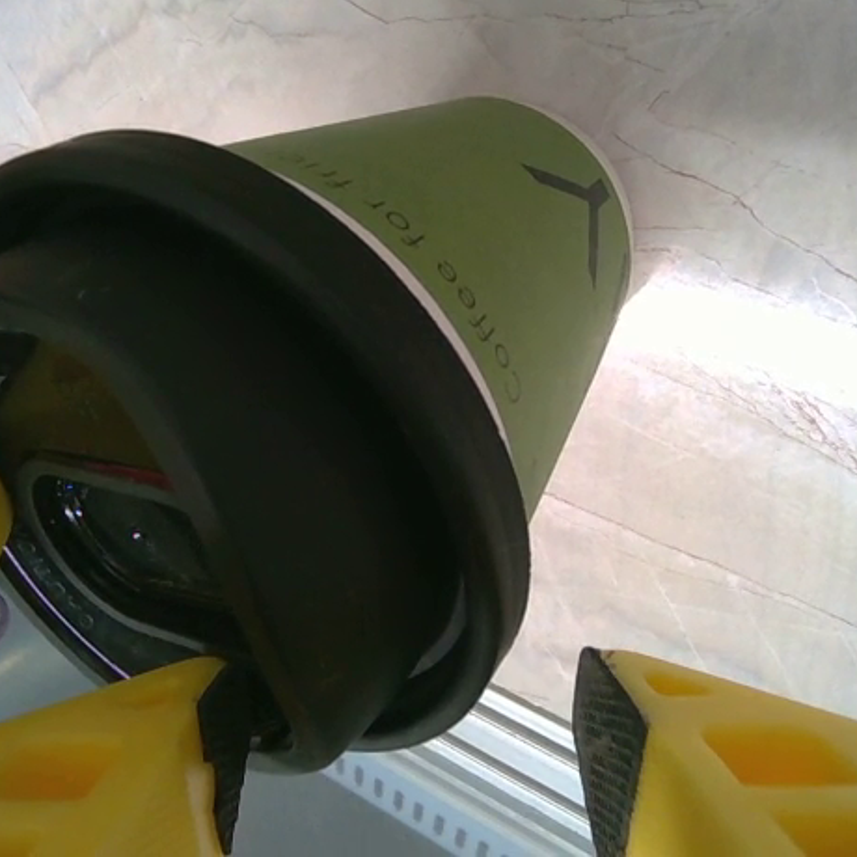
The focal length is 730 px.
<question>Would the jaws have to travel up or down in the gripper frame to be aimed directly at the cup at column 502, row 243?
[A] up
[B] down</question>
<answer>[A]</answer>
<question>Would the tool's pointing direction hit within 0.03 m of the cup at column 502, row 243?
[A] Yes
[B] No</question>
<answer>[B]</answer>
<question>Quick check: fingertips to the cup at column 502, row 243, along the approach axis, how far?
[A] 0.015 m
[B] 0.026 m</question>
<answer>[B]</answer>
